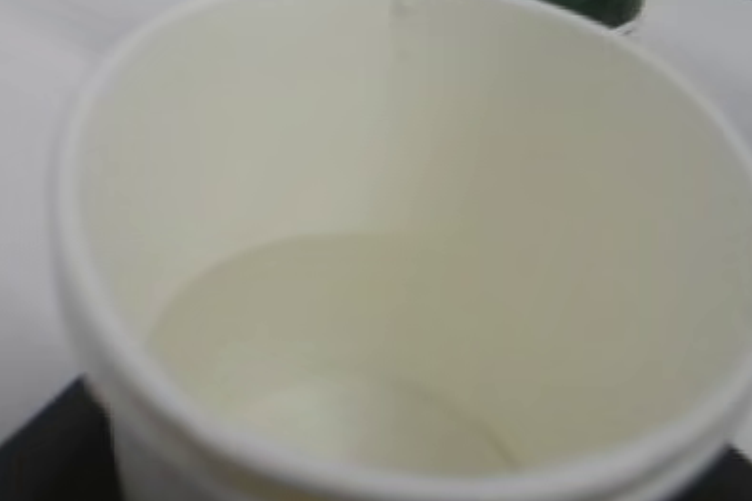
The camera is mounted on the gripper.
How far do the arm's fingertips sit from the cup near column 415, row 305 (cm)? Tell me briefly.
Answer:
The cup near column 415, row 305 is 2.1 centimeters away.
